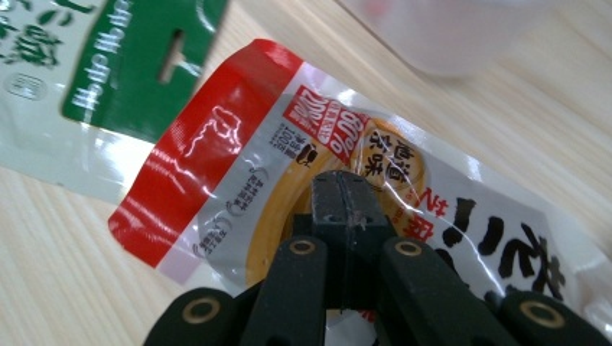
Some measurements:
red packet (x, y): [238, 188]
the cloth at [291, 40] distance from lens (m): Not in view
